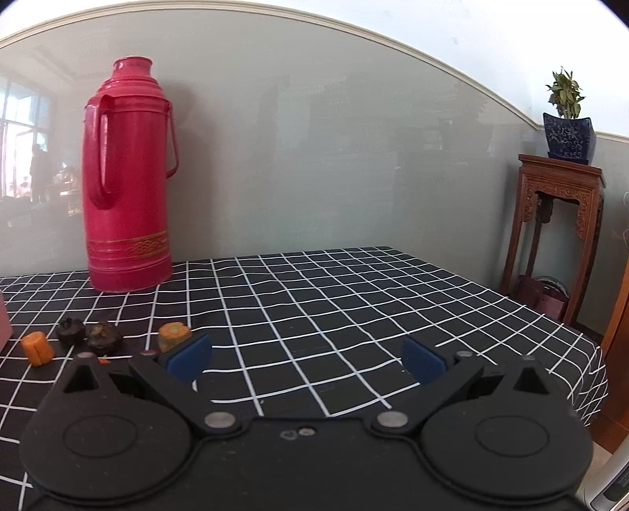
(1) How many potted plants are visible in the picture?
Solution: There is one potted plant.
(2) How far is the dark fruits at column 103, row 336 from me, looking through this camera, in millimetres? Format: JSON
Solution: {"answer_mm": 228}
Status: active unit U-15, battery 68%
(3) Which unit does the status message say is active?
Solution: U-15
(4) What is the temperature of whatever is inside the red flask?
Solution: Can't tell from the photo.
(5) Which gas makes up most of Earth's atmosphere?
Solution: Nitrogen makes up most of Earth's atmosphere.
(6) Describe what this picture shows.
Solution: A robot gripper with blue pads faces a table covered in a black cloth with a white grid, holding a tall red flask and a few small orange and dark items, with a potted plant on a wooden stand behind.
